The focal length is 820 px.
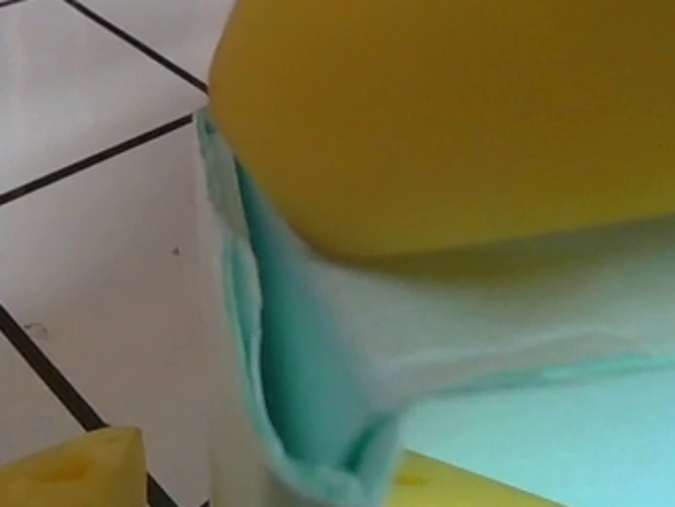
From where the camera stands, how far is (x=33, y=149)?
0.219 meters

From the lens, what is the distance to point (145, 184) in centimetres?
21.5

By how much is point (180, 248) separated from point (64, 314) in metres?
0.034

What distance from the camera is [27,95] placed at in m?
0.238

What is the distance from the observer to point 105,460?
82 millimetres

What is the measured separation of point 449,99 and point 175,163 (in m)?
0.196

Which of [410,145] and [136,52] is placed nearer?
[410,145]

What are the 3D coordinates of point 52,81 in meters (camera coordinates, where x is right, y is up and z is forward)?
(-0.090, 0.054, 0.246)

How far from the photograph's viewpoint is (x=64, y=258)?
0.623 ft

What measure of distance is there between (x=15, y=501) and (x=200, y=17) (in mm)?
245

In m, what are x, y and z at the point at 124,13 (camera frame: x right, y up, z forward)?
(-0.078, 0.088, 0.285)

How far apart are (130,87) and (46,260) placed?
81 millimetres

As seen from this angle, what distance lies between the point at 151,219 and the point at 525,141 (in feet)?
0.588

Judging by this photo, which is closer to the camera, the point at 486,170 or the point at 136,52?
the point at 486,170

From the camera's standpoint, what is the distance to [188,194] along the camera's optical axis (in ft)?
0.704

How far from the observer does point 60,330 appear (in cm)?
17.4

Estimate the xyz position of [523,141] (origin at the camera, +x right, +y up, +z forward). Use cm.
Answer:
(0.7, 0.5, 3.4)

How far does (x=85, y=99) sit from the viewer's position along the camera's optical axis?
0.788 feet

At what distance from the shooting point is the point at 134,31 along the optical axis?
27.7 cm
